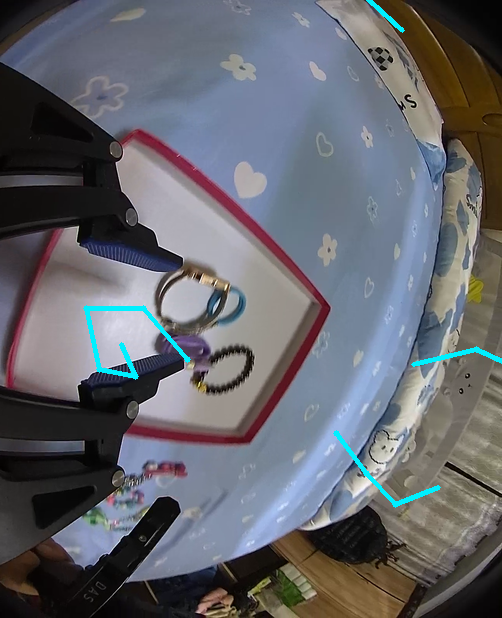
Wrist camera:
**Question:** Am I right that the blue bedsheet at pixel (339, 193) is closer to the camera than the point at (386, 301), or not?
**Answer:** yes

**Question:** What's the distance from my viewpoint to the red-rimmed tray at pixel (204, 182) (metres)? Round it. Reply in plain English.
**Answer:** Approximately 0.16 m.

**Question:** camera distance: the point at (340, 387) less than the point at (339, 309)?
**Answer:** no

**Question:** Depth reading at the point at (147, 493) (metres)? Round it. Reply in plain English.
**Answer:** Approximately 0.25 m.

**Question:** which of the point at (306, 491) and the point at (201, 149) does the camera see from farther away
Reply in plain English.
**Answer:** The point at (306, 491), I'd say.

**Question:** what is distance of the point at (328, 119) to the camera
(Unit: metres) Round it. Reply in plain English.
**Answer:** Around 0.23 m.

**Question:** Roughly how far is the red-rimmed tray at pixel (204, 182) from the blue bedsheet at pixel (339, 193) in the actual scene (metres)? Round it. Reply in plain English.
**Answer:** Just about 0.22 m.

